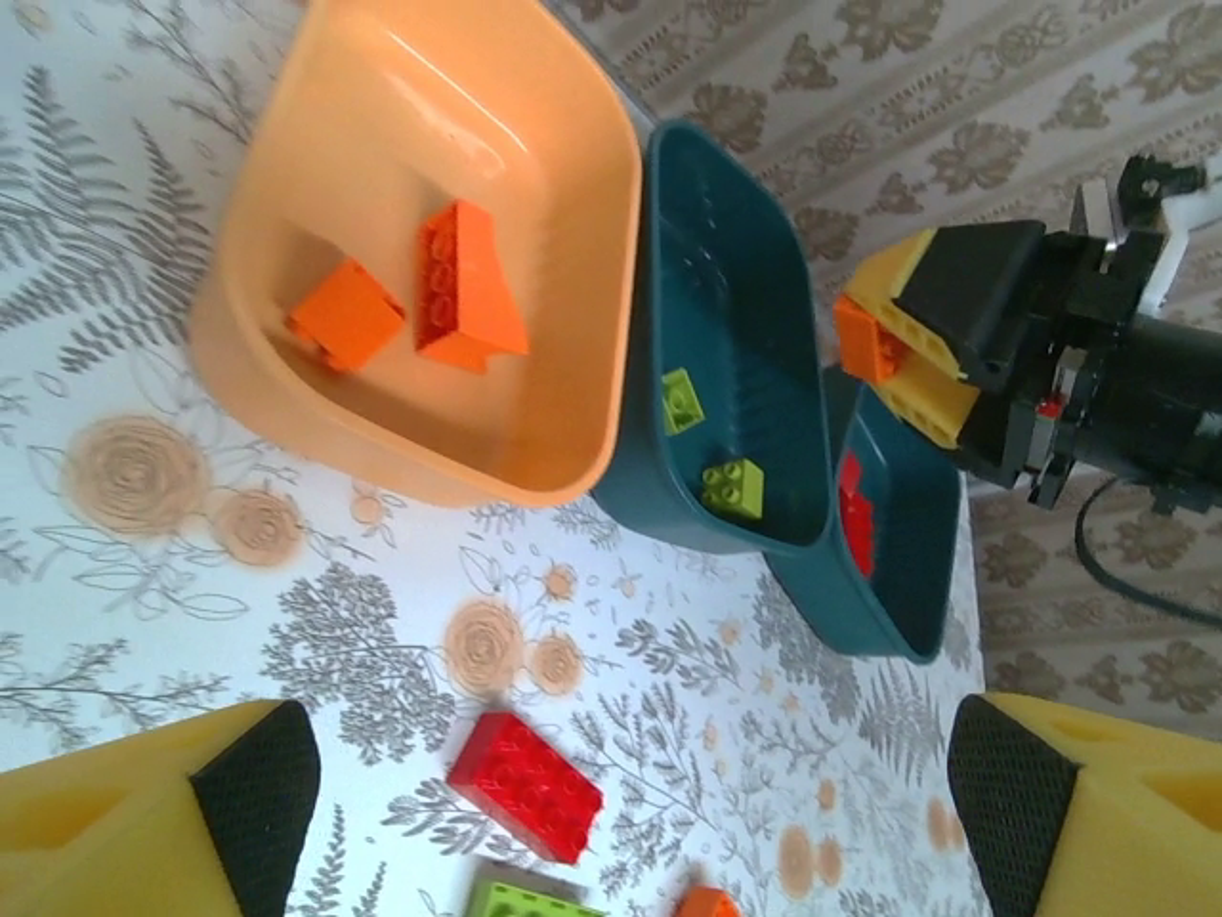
* **width of the green brick seen at x=736, y=482 in scene:** 4 cm
* **est. distance the red lego seen at x=520, y=782 to the green brick seen at x=736, y=482:** 22 cm
* **deeper of the red lego seen at x=520, y=782 and the green brick seen at x=736, y=482:** the green brick
